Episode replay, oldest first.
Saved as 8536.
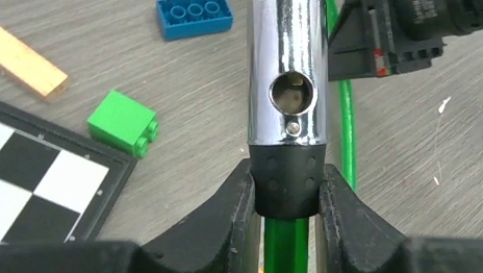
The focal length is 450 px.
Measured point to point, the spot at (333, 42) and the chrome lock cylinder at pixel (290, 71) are 270 mm apart.
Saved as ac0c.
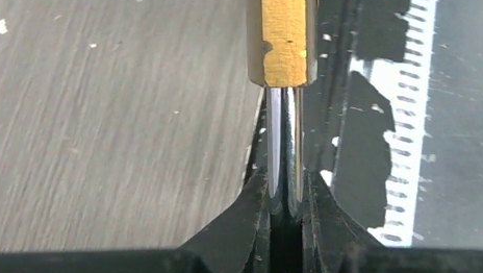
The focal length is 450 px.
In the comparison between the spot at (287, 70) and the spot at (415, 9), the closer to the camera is the spot at (287, 70).
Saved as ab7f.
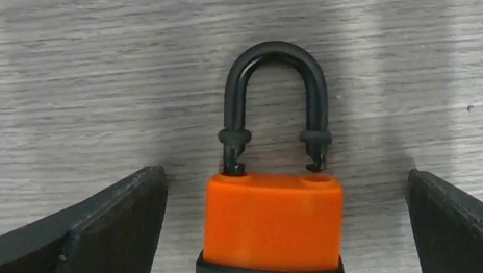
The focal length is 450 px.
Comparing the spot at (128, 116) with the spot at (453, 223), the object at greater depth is the spot at (128, 116).
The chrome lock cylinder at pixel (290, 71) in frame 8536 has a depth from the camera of 111 mm.
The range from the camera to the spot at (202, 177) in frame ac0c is 323 mm.
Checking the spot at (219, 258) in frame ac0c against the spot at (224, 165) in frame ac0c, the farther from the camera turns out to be the spot at (224, 165) in frame ac0c.
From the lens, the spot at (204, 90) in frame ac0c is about 337 mm away.
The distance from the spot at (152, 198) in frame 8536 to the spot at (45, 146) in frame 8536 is 84 mm.
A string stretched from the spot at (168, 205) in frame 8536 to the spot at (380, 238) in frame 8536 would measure 288 mm.
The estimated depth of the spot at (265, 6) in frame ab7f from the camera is 137 mm.
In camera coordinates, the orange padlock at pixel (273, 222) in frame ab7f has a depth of 134 mm.
